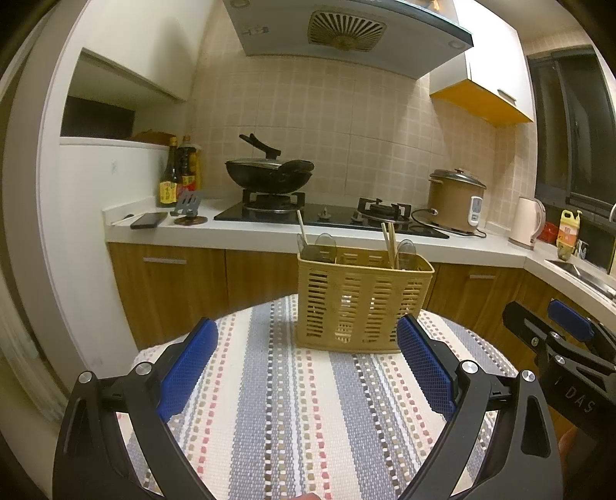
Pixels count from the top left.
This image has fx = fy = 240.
Ranking the black wok at (270, 173) and the phone at (148, 220) by depth, the farther comes out as the black wok.
The striped cloth at (285, 404) appears at a camera distance of 245 millimeters.
Of the spot at (206, 410) and the spot at (496, 201), the camera is farther from the spot at (496, 201).
The tan slotted utensil basket at (360, 304) appears at a camera distance of 308 millimeters.
The depth at the white counter at (246, 231) is 534 millimeters.
The tan slotted utensil basket at (360, 304) and the phone at (148, 220) are 562 millimeters apart.
The spot at (286, 79) has a depth from the camera of 894 millimeters.
Along the camera's viewing axis, the spot at (163, 323) is 627 millimeters out.
